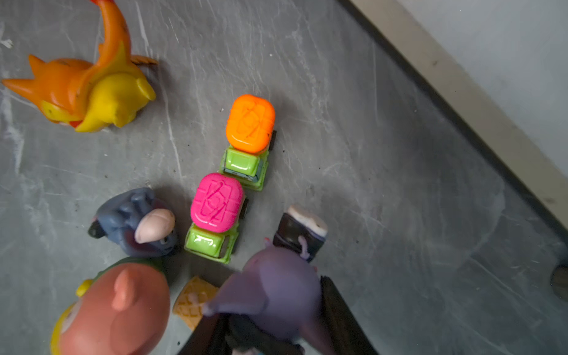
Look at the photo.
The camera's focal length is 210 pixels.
Input: Would you say the cone @ (194, 301) sits under 46 mm away from the camera?
Output: no
Input: What distance separates the grey-blue donkey @ (139, 223) from the camera? [millimetres] A rough figure will do.
Output: approx. 113 mm
Input: checking depth order, the spot at pixel (56, 295) or the pink bear @ (117, 313) nearer the camera?
Output: the pink bear @ (117, 313)
